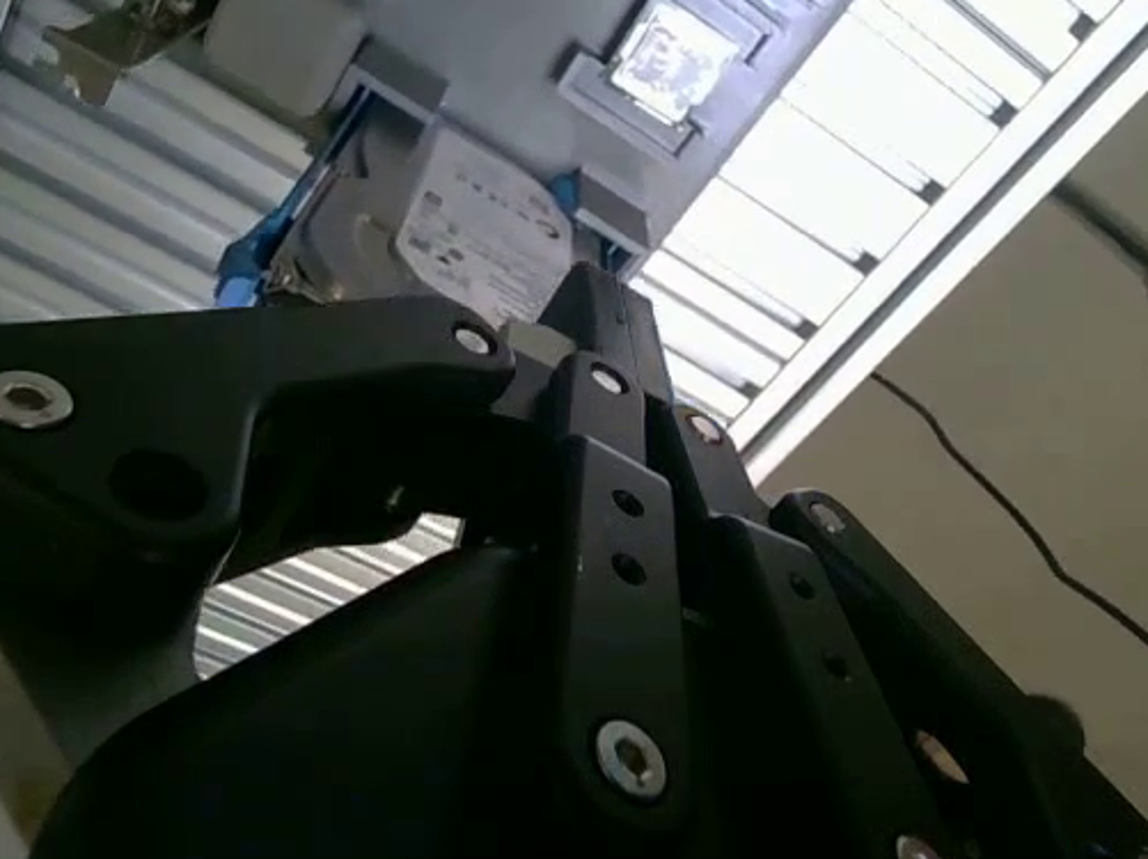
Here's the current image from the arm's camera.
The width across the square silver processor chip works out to 1.4 in.
